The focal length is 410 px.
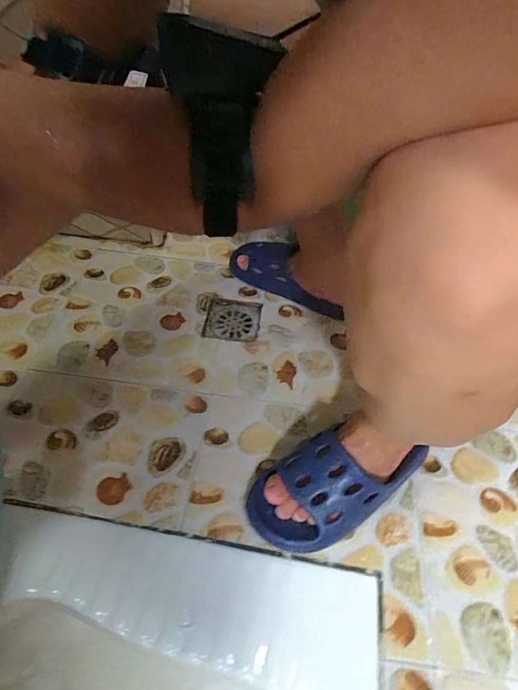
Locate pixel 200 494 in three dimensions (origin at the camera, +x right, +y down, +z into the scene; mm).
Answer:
(-77, 198, 549)

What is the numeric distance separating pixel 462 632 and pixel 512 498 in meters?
0.18

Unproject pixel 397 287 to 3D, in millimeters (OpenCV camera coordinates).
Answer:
(55, -23, 164)

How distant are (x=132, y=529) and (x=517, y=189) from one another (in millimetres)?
533

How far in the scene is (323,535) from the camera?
493mm

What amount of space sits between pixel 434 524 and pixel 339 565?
0.14 meters

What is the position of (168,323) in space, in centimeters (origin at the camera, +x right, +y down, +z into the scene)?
(-15.8, -3.9, 72.8)

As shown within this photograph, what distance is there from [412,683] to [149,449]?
15.93 inches

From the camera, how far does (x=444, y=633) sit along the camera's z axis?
1.499 feet

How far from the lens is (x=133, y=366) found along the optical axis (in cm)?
66.8

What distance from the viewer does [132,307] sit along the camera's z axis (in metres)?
0.75

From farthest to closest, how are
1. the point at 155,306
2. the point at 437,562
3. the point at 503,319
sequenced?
the point at 155,306, the point at 437,562, the point at 503,319

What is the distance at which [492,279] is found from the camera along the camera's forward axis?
0.15m

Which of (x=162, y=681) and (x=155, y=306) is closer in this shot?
(x=162, y=681)

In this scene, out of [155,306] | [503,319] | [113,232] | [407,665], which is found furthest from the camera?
[113,232]

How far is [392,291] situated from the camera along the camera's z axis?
16.6 centimetres

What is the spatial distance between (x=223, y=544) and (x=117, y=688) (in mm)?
228

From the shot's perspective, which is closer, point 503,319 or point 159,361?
point 503,319

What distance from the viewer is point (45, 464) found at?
0.56m

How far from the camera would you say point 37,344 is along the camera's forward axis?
0.69 m

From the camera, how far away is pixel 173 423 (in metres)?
0.61

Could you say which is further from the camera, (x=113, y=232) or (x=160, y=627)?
(x=113, y=232)

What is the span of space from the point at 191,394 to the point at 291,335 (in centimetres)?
20.3
